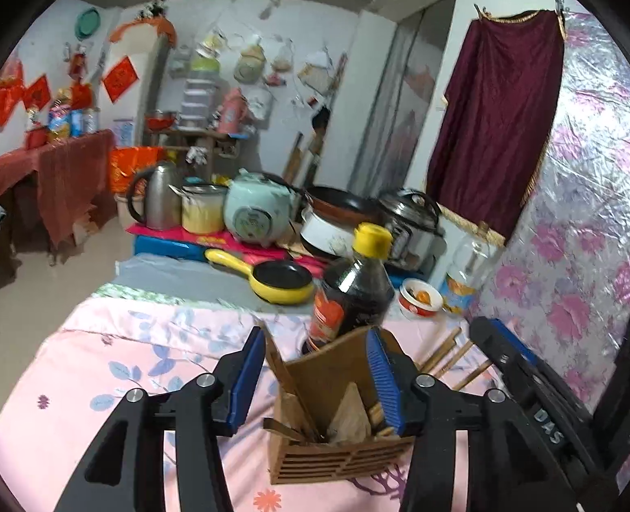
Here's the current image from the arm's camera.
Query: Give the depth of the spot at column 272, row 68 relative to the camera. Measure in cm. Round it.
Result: 168 cm
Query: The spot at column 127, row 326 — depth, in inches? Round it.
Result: 13 in
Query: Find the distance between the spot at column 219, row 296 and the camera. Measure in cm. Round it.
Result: 52 cm
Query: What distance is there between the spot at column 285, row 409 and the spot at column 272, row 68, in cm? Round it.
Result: 232 cm
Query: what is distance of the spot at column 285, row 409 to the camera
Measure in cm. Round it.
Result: 17 cm
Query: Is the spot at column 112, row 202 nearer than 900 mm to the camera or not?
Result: no
